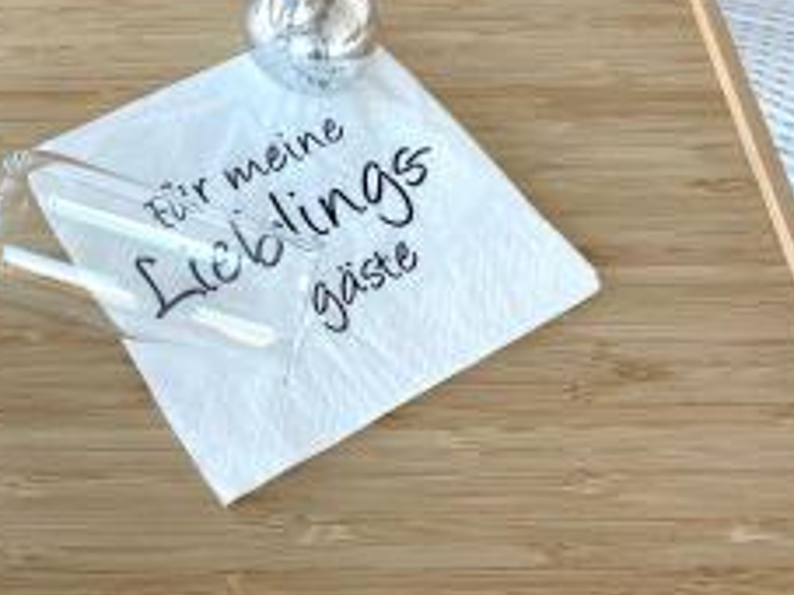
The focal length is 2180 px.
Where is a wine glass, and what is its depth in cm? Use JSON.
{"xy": [29, 225], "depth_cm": 82.1}
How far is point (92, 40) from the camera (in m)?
0.93
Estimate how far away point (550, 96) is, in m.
0.91
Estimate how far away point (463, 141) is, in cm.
88.5
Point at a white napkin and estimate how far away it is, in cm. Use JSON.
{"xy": [376, 264], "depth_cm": 84.0}
